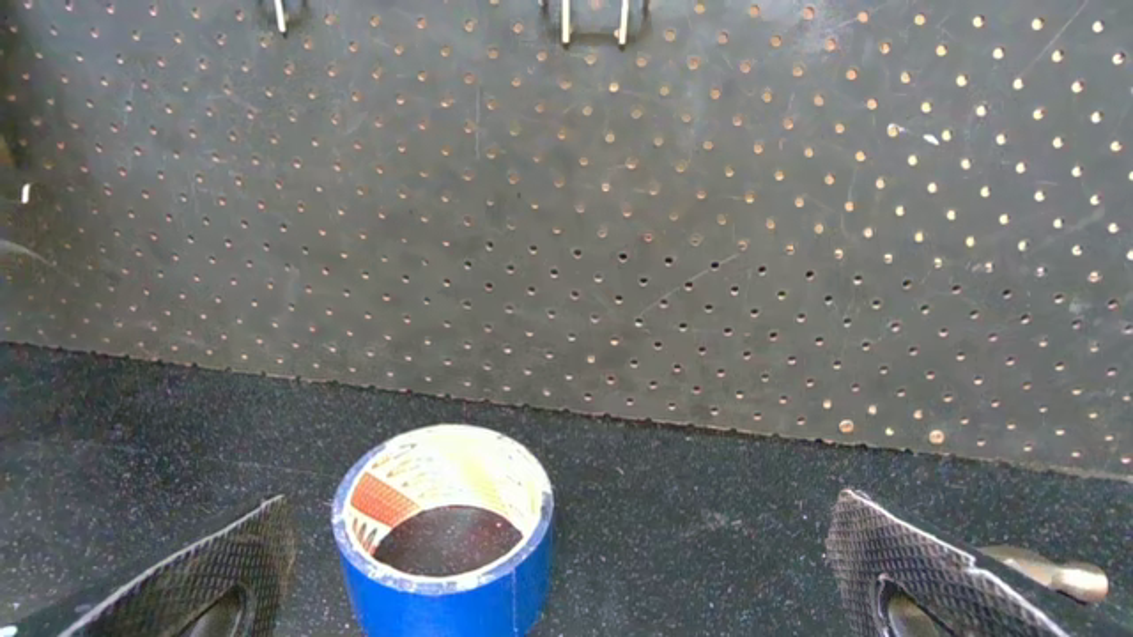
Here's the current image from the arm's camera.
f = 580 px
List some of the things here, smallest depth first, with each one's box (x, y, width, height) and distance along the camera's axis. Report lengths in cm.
- blue tape roll: [333, 425, 221, 212]; 28.0 cm
- black pegboard: [0, 0, 1133, 474]; 30.5 cm

